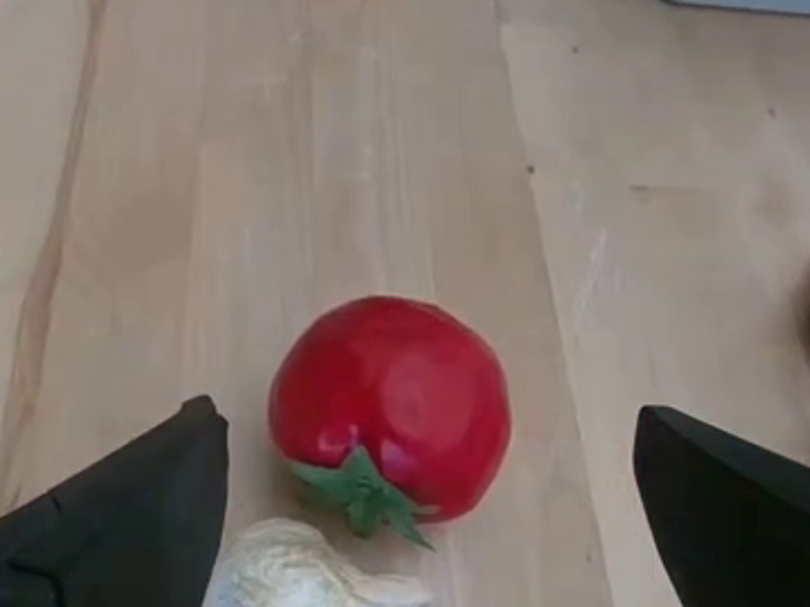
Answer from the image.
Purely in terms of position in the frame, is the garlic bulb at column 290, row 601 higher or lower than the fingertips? lower
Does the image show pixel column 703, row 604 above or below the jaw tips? below
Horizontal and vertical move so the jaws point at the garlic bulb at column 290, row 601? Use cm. left by 3.1, then down by 7.6
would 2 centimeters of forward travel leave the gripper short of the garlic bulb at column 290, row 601 yep
